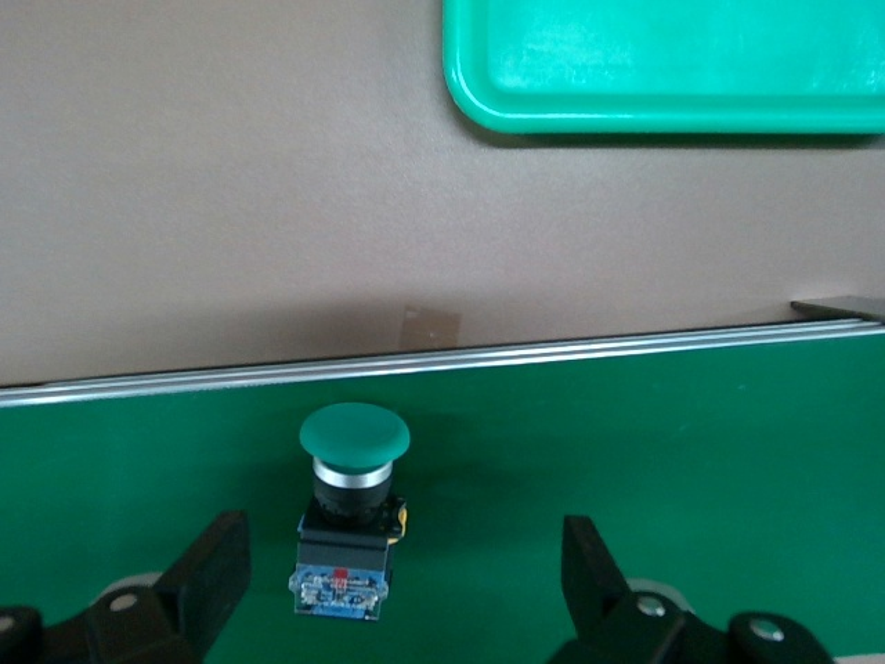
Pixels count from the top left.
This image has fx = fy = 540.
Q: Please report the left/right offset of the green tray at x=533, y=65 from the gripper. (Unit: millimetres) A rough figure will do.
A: 53 millimeters right
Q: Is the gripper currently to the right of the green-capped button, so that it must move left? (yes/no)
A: Yes
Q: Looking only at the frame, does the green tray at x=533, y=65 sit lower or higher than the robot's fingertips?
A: Higher
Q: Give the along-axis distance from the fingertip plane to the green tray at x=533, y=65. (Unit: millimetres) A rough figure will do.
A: 106 millimeters
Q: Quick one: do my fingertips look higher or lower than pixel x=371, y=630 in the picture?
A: Higher
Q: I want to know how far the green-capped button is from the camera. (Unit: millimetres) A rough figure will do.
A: 186 millimeters
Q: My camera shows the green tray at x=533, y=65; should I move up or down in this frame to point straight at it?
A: Up
